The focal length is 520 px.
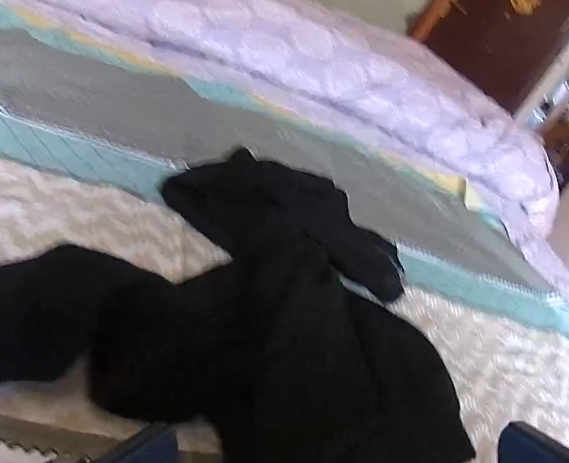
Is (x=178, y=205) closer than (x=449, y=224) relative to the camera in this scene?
Yes

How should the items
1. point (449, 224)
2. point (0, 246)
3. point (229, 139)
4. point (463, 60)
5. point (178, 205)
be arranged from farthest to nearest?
point (463, 60)
point (449, 224)
point (229, 139)
point (178, 205)
point (0, 246)

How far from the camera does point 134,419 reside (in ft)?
0.904

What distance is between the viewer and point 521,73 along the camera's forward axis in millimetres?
2338

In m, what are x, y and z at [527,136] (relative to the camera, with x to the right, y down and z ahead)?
(0.603, -0.258, 1.210)

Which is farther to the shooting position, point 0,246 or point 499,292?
point 499,292

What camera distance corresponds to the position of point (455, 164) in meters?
1.149

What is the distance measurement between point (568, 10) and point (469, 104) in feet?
4.923

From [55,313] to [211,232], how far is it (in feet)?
0.712

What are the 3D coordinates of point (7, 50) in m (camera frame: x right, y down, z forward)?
(-0.349, -0.235, 0.562)

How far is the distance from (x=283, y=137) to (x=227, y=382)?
0.514 meters

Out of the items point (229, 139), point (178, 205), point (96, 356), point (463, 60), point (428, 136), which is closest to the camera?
point (96, 356)

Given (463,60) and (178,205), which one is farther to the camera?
(463,60)

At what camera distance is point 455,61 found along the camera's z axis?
2.288m

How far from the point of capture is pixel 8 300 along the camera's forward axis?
0.256 meters

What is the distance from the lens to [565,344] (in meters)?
0.687

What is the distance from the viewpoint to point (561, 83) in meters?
2.402

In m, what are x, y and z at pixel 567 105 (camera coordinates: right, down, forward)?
(1.433, -0.702, 2.373)

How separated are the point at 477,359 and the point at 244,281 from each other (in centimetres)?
30.1

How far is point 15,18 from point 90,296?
22.67 inches

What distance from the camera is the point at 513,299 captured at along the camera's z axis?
2.339 ft

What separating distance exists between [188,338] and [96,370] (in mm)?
61

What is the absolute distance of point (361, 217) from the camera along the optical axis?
661 millimetres
